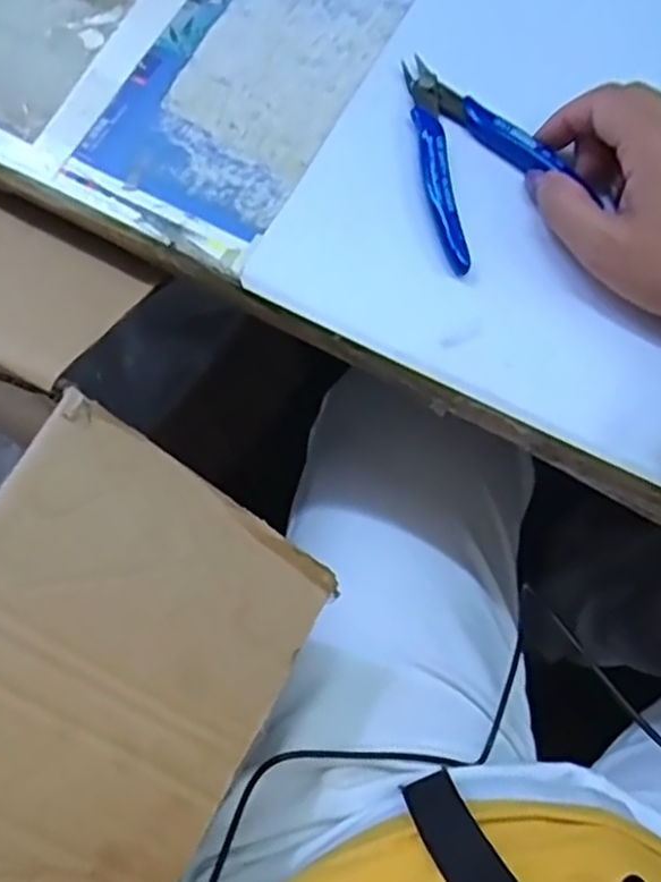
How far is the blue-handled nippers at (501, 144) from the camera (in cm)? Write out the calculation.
Edge pixels: (403, 63), (601, 204)
Physical size ≈ 11.9 cm
Size in the image = √((601 − 403)² + (204 − 63)²) = 243 px
Focal length ≈ 760 px
Depth = focal length × physical size / size in the image = 760 × 11.9 / 243 = 37.2 cm
